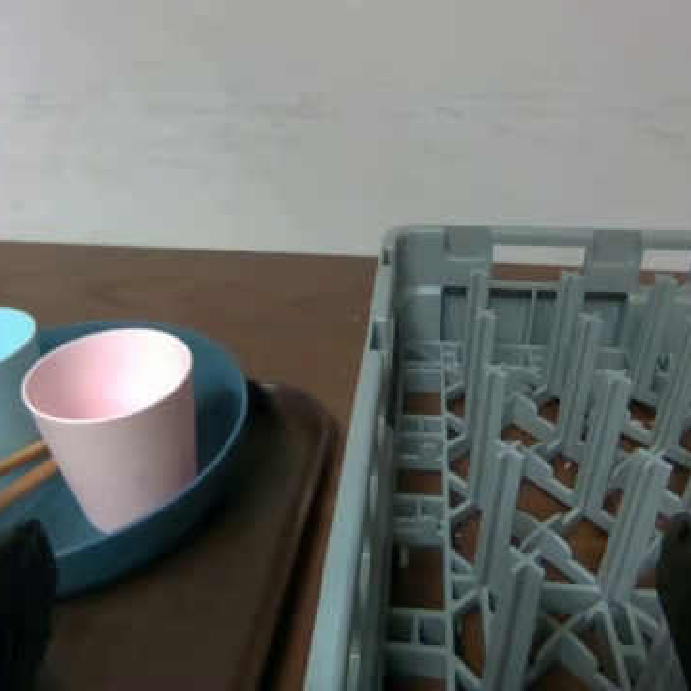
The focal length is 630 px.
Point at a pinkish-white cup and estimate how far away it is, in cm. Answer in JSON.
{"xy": [110, 384], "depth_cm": 31.2}
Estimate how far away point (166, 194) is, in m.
0.605
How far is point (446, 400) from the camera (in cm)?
38.6
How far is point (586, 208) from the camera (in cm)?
54.3
